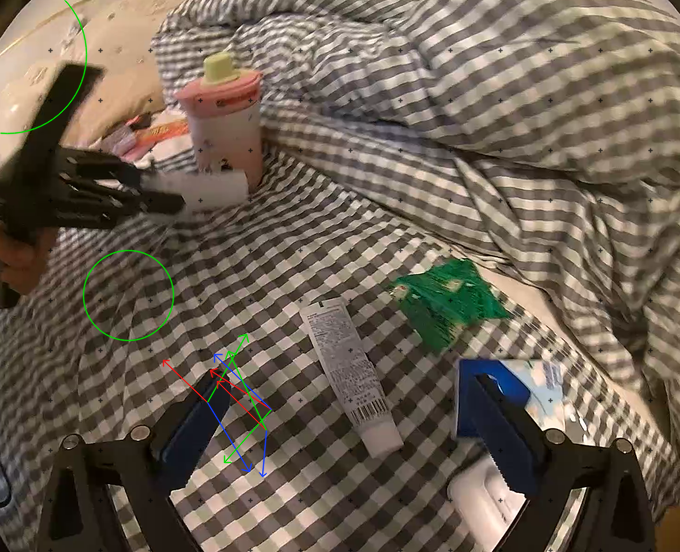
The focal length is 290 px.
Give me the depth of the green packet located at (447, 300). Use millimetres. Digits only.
196
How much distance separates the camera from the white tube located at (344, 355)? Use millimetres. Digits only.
178
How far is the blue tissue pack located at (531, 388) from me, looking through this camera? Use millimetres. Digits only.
134
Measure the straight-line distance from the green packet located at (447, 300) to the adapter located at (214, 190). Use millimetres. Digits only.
209
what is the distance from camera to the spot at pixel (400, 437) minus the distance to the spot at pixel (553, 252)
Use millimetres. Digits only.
-58
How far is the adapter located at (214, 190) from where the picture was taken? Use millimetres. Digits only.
225
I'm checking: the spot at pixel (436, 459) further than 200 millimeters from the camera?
no
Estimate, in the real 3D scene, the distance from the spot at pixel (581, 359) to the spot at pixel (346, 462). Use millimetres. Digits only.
203
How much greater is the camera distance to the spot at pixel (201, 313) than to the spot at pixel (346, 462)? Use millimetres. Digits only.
58
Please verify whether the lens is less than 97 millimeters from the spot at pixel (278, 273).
no
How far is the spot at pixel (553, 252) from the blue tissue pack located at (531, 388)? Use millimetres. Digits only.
129
